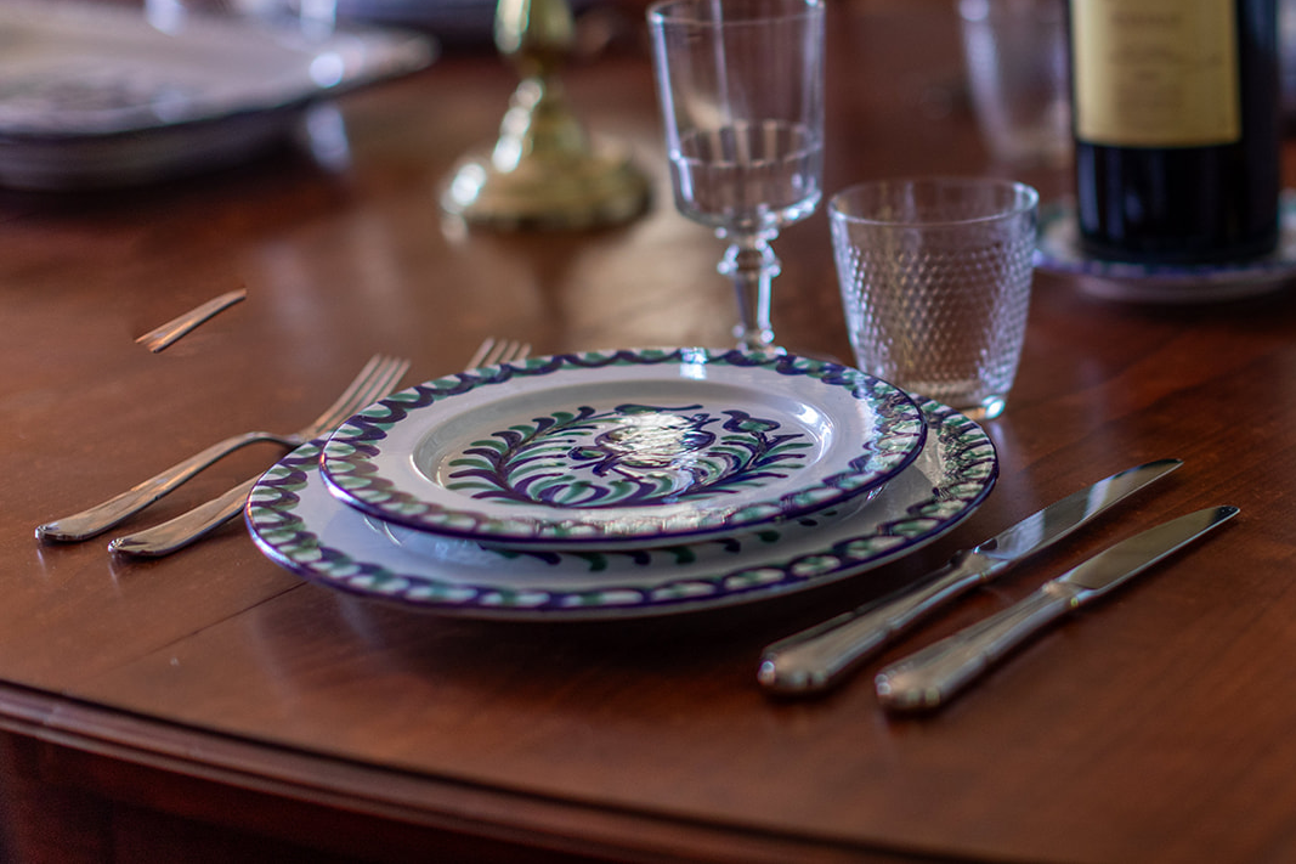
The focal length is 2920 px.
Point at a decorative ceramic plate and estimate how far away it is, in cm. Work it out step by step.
Location: (615, 577)
Endpoints: (259, 548), (982, 501)
Span in pixels = √((982 - 259)² + (548 - 501)²) = 725 px
True span ≈ 25.2 cm
Distance = focal length × true span / span in pixels = 2920 × 25.2 / 725 = 101.5 cm
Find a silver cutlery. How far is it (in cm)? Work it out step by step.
Location: (242, 493)
Endpoints: (122, 555), (521, 342)
Span in pixels = √((521 - 122)² + (555 - 342)²) = 452 px
True span ≈ 17.0 cm
Distance = focal length × true span / span in pixels = 2920 × 17.0 / 452 = 109.8 cm
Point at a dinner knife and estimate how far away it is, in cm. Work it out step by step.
Location: (939, 588)
Endpoints: (764, 685), (1176, 461)
Span in pixels = √((1176 - 764)² + (685 - 461)²) = 469 px
True span ≈ 16.0 cm
Distance = focal length × true span / span in pixels = 2920 × 16.0 / 469 = 99.6 cm
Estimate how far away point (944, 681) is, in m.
0.95
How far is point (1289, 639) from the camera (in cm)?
99.0
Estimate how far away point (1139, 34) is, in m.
1.31
